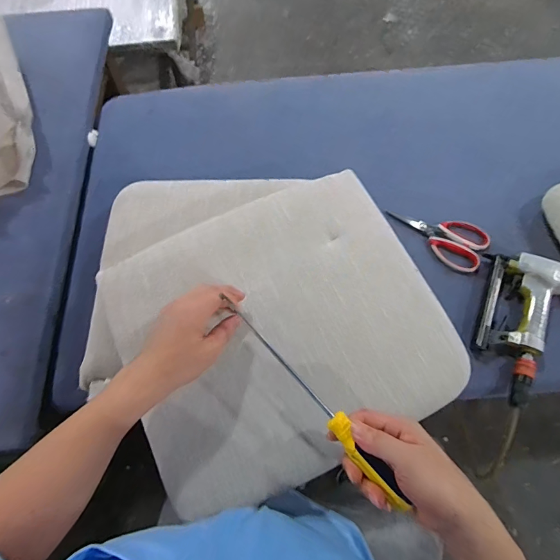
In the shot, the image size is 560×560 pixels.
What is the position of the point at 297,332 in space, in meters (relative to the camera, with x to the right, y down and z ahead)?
(0.023, 0.072, 0.506)

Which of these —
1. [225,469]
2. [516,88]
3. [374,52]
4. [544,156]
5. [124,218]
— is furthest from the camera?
[374,52]

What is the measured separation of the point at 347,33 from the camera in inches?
82.11

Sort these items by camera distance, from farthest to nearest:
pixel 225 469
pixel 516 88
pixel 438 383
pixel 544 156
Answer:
pixel 516 88, pixel 544 156, pixel 438 383, pixel 225 469

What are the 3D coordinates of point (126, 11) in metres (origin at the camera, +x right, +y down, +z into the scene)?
(-0.488, -0.854, 1.178)

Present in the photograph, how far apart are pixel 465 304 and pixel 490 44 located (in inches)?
81.81

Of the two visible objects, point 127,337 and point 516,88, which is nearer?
point 127,337

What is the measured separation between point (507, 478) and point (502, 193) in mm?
854

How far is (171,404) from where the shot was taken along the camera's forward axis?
0.478 metres

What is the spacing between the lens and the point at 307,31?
2103 millimetres

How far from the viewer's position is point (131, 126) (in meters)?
0.853

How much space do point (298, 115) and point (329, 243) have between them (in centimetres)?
51.5

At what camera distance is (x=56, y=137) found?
2.518 ft

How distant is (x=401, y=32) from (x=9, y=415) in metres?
2.416

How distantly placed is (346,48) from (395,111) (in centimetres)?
142.5

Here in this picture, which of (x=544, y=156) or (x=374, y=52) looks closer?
(x=544, y=156)

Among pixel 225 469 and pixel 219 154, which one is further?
pixel 219 154

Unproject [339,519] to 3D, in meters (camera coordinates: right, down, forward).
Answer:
(0.080, 0.323, 0.500)

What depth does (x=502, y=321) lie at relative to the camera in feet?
2.015

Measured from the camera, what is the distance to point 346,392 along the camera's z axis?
0.478m

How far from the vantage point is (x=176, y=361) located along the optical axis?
0.394 meters

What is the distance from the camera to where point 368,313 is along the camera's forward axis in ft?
1.708

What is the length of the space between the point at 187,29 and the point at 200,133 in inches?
55.41
